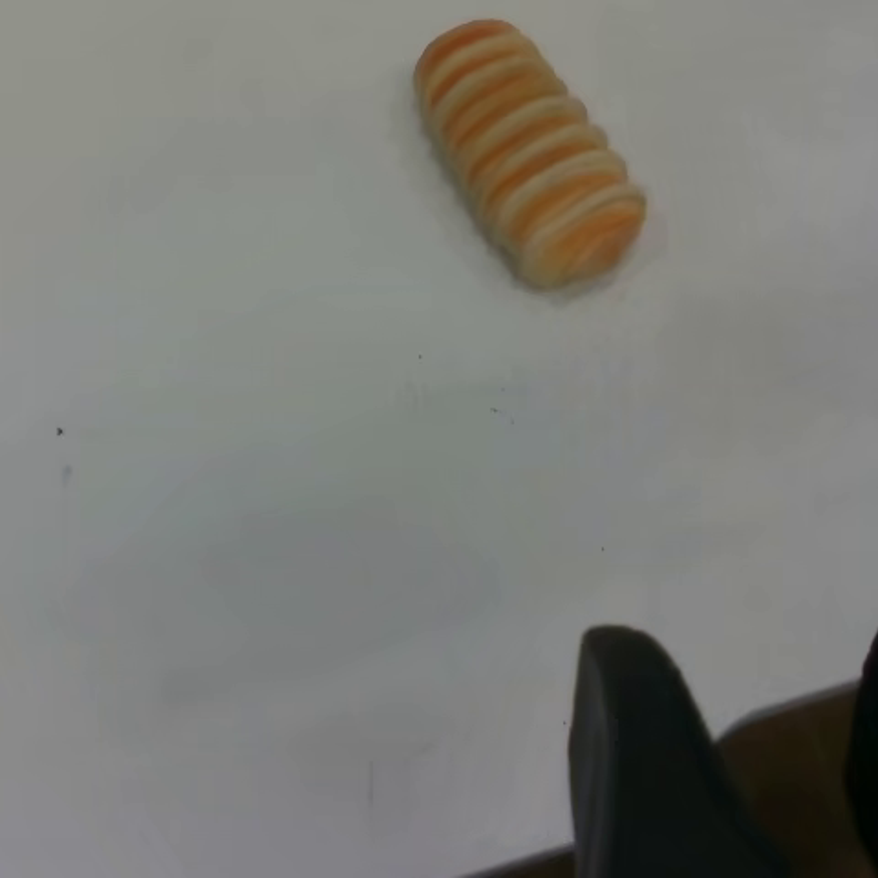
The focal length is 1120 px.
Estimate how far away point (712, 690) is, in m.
0.412
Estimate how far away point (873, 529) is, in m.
0.431
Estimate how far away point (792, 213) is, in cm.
50.1
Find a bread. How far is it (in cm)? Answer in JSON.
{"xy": [531, 152], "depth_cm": 48.5}
